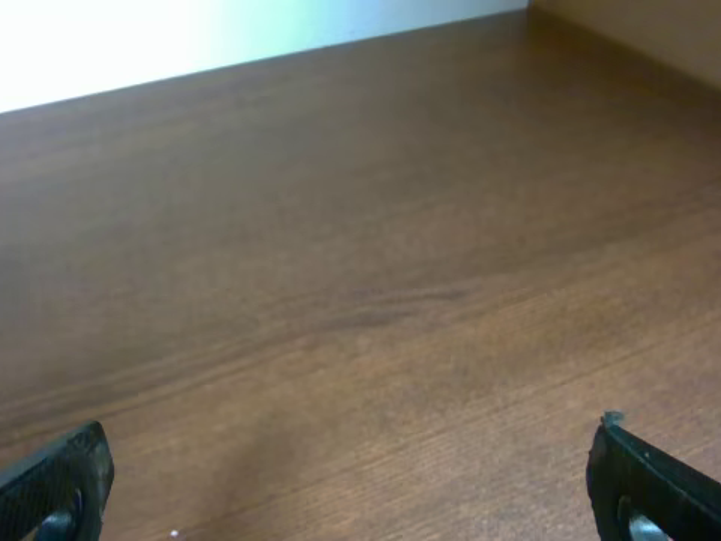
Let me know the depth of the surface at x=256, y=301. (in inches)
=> 12.1 inches
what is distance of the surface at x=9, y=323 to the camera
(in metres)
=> 0.298 metres
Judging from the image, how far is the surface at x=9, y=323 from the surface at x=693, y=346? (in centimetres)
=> 40.7 centimetres
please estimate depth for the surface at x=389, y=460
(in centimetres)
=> 23.3 centimetres
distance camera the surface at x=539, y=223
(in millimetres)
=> 353 millimetres
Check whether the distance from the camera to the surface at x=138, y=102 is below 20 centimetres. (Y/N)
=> N
